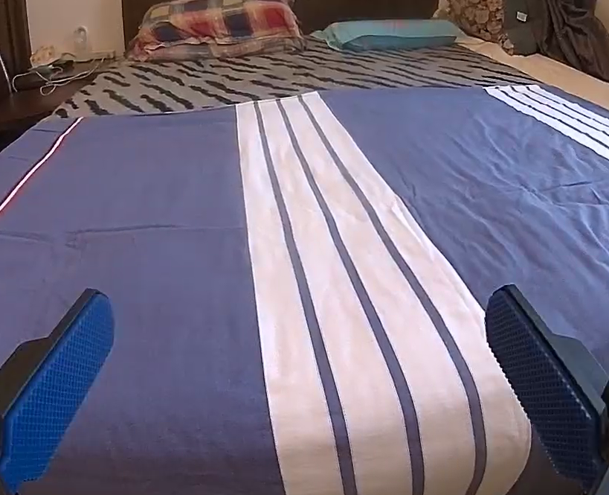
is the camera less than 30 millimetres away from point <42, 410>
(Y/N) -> N.
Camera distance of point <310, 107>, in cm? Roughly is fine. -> Approximately 97 centimetres.
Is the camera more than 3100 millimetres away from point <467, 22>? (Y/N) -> N.
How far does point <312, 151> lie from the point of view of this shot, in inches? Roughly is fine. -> Approximately 30 inches.
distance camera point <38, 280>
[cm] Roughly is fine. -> Approximately 46 centimetres.
